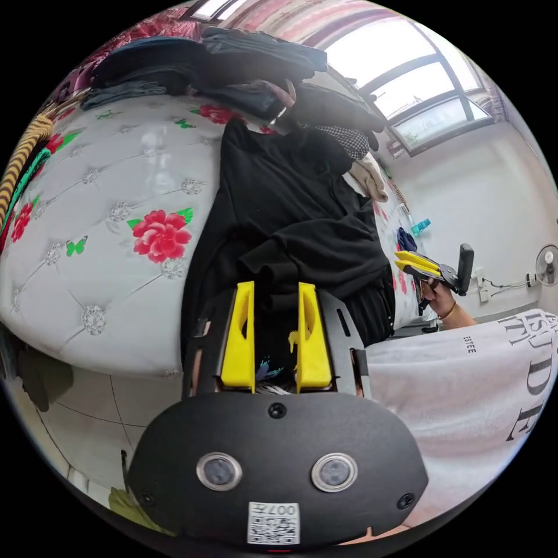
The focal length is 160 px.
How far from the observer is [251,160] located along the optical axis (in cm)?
30.9

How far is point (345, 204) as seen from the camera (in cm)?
51.8

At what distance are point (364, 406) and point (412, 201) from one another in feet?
8.72

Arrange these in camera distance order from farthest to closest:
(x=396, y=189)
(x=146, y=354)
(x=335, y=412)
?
(x=396, y=189), (x=146, y=354), (x=335, y=412)

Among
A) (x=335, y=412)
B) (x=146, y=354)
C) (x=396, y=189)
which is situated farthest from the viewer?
(x=396, y=189)

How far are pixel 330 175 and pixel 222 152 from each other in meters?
0.39

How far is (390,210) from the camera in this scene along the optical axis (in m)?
1.11

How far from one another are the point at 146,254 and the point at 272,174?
31.1cm

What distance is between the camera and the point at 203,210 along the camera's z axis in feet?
0.82

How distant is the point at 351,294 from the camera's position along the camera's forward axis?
0.38 meters

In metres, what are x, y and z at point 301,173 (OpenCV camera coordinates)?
(0.062, -0.333, 0.425)

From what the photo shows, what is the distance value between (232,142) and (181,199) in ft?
0.62

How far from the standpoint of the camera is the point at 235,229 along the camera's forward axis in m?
0.24

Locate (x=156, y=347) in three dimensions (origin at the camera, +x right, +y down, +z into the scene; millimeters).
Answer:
(-163, 83, 166)

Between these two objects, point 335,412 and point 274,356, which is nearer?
point 335,412

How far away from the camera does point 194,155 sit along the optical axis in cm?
25.5

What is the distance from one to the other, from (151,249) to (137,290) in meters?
0.06

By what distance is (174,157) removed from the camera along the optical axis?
229mm

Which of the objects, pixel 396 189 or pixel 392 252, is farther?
pixel 396 189

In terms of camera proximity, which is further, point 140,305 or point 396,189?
point 396,189

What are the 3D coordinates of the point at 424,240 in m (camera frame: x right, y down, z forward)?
(1.851, -0.561, 1.578)

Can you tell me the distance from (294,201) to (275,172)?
92 millimetres

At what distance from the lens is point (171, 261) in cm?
20.2
